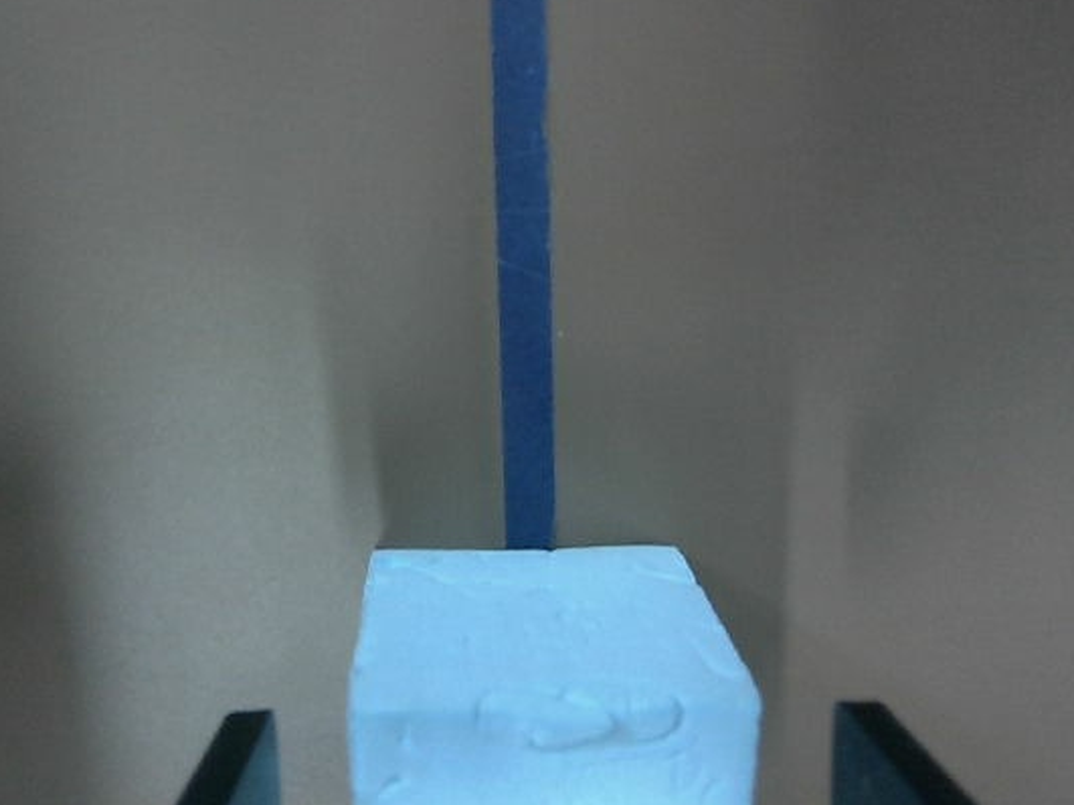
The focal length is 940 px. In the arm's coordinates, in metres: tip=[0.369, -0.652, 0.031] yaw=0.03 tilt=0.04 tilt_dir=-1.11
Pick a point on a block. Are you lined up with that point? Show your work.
Block: pixel (553, 704)
Spot straight below the gripper: (548, 729)
Offset right in the image ≈ -0.001 m
Offset up in the image ≈ 0.020 m
Image right, in the arm's axes = (cos(yaw), sin(yaw)) = (cos(0.03), sin(0.03)) = (1.000, 0.030)
Image up, in the arm's axes = (-sin(yaw), cos(yaw)) = (-0.030, 1.000)
Move = offset right · image right + offset up · image up = -0.001 · (1.000, 0.030) + 0.020 · (-0.030, 1.000) = (-0.002, 0.020) m
New position = tip + move = (0.369, -0.652) + (-0.002, 0.020) = (0.367, -0.632) m
Distance to move = √((-0.002)² + 0.020²) = 0.02010 m
Lined up (within 0.02 m)? 0.02010 ≥ 0.02, so no
